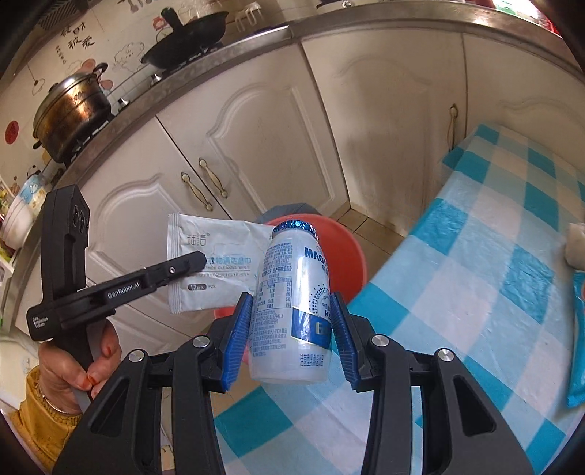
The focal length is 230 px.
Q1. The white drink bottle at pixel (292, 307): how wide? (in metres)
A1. 0.037 metres

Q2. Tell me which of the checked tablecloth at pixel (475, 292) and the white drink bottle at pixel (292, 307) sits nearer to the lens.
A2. The white drink bottle

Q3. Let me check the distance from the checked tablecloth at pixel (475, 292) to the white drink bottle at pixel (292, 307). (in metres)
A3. 0.139 metres

